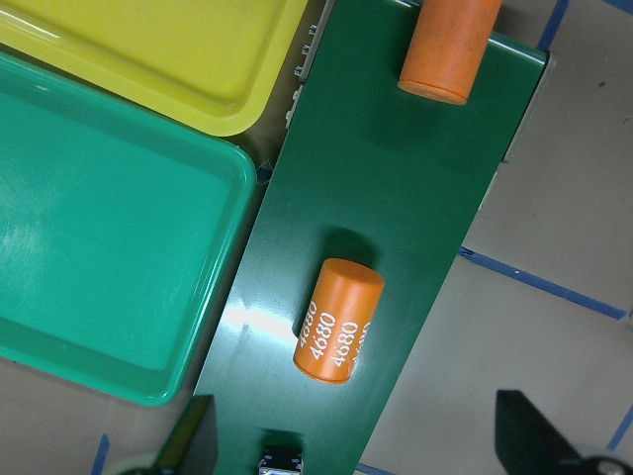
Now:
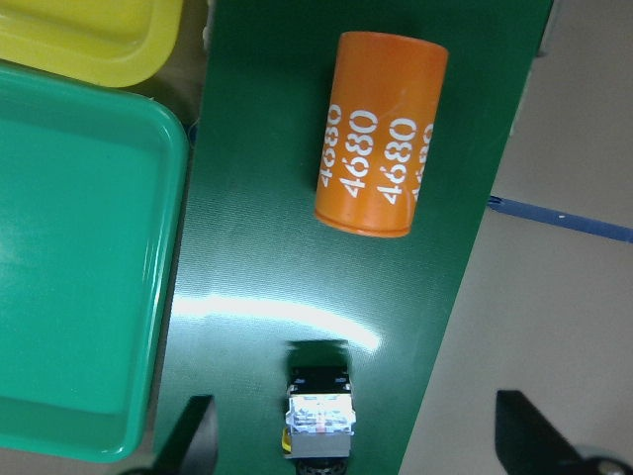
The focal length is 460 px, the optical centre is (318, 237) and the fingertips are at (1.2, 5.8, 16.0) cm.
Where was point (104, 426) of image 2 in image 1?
[149, 378]
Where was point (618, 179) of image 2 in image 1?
[562, 251]
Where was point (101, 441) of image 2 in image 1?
[146, 390]
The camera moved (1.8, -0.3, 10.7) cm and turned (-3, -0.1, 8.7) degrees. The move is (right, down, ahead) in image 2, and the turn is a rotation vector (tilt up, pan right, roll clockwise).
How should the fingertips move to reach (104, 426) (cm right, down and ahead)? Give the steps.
In image 1: (149, 378)
Lens distortion: small
With the camera's turn undone = (149, 378) rotated by (3, 0.1, -8.7) degrees = (174, 375)
Parallax in x = 174 - 104 = 70 px
Pixels from centre = 174 - 318 = -144 px
Depth = (focal length × move right - pixels from centre × move ahead) / parallax = (460 × 1.8 - (-144) × 10.7) / 70 = (828 - (-1540.8)) / 70 = 2368.8 / 70 = 33.8 cm
Right of the camera = (x - centre x) × depth / focal length = (104 - 318) × 33.8 / 460 = -15.7 cm
Down from the camera = (y - centre y) × depth / focal length = (426 - 237) × 33.8 / 460 = 13.9 cm
Offset = (right, down, depth) - fingertips = (-15.7, 13.9, 33.8) - (1.2, 5.8, 16.0) = (-16.9, 8.1, 17.8) cm
Is that point where the fingertips would close? no
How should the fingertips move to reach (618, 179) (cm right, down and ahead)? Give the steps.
In image 1: (562, 251)
Lens distortion: small
With the camera's turn undone = (562, 251) rotated by (3, 0.1, -8.7) degrees = (561, 190)
Parallax in x = 561 - 618 = -57 px
Pixels from centre = 561 - 318 = 243 px
Depth = (focal length × move right - pixels from centre × move ahead) / parallax = (460 × 1.8 - 243 × 10.7) / (-57) = (828 - 2600.1) / (-57) = -1772.1 / (-57) = 31.1 cm
Right of the camera = (x - centre x) × depth / focal length = (618 - 318) × 31.1 / 460 = 20.3 cm
Down from the camera = (y - centre y) × depth / focal length = (179 - 237) × 31.1 / 460 = -3.9 cm
Offset = (right, down, depth) - fingertips = (20.3, -3.9, 31.1) - (1.2, 5.8, 16.0) = (19.1, -9.7, 15.1) cm
Is that point where the fingertips would close? no
